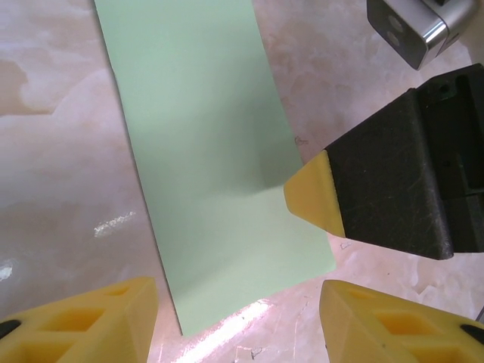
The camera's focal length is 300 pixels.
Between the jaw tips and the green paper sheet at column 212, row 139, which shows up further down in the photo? In the photo, the jaw tips appear further down.
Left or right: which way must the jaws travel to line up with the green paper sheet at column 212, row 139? I'd say left.
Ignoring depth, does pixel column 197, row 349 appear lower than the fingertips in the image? Yes.
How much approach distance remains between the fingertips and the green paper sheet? The green paper sheet: 0.088 metres.
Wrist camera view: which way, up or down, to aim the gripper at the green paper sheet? Looks like up.
